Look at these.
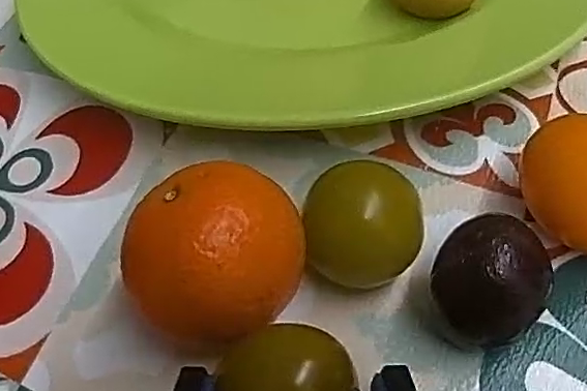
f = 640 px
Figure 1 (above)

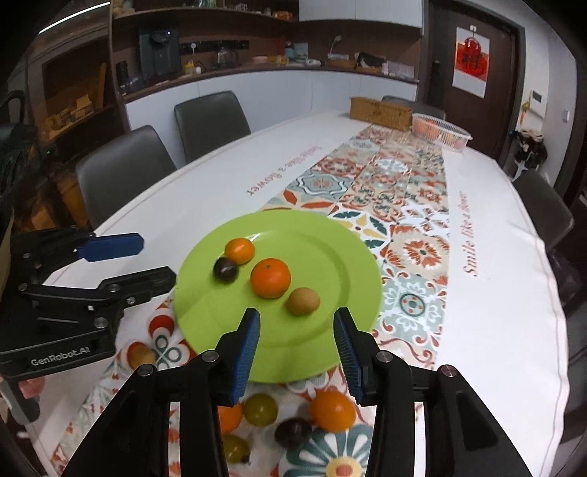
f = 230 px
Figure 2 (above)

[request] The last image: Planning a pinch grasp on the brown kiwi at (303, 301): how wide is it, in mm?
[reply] 30 millimeters, roughly.
